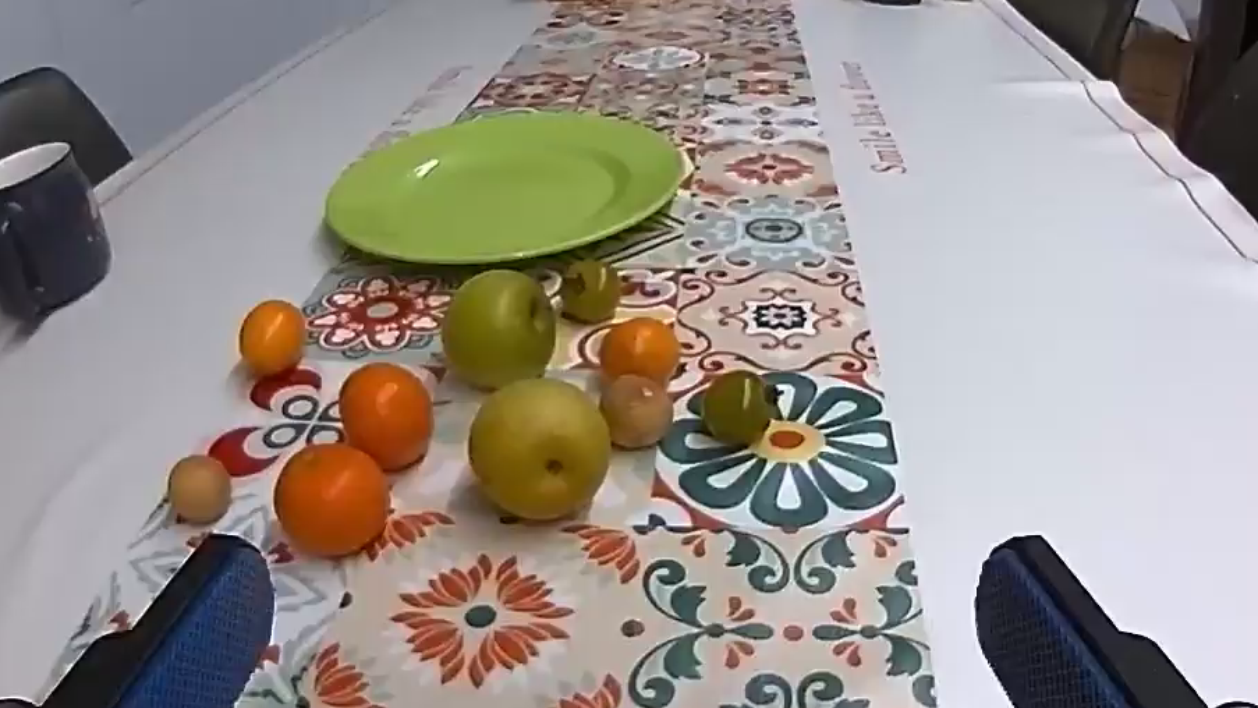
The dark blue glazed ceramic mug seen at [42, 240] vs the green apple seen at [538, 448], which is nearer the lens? green apple
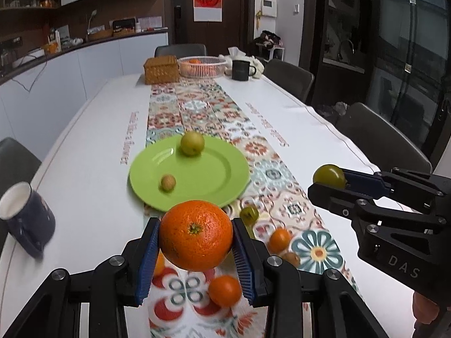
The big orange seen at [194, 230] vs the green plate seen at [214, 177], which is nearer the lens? big orange
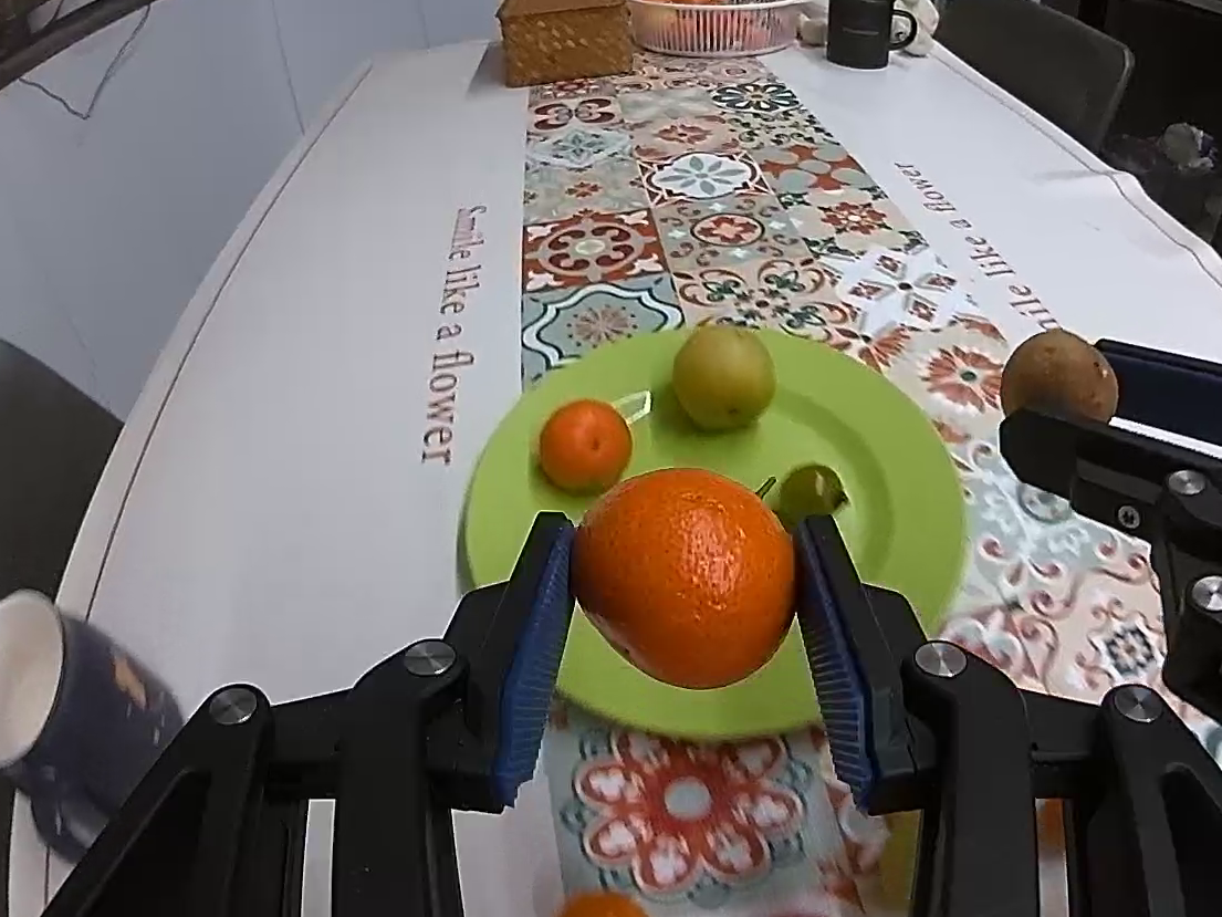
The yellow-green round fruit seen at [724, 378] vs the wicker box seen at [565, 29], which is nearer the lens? yellow-green round fruit
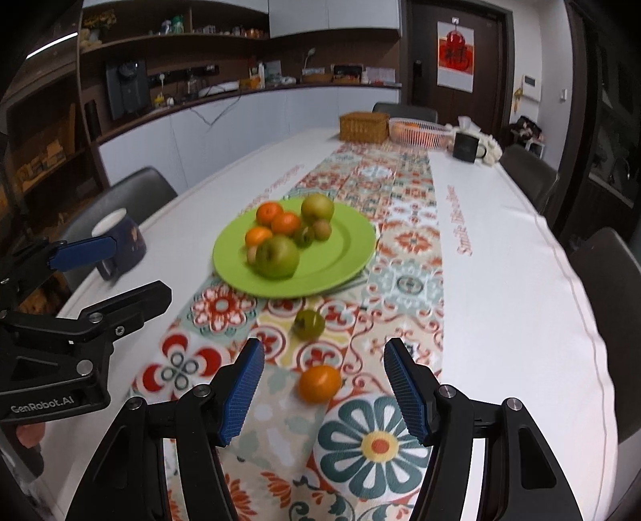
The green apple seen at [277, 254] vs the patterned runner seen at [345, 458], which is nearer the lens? patterned runner
